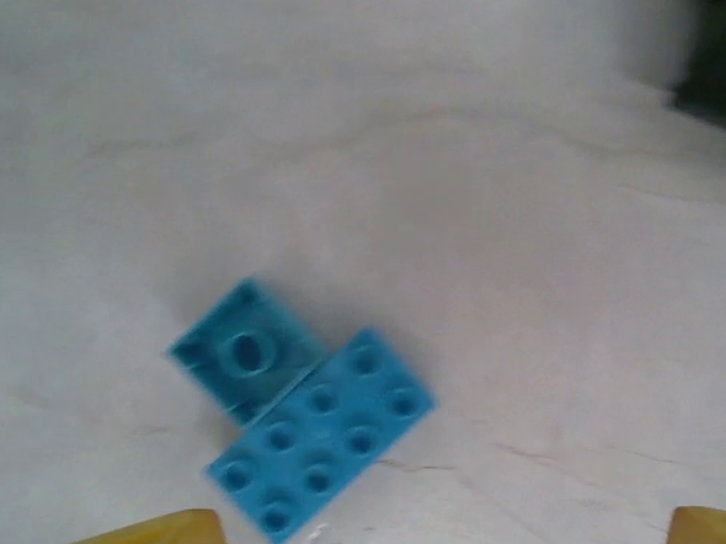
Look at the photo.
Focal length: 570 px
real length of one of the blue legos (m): 0.062
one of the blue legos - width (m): 0.031
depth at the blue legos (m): 0.163
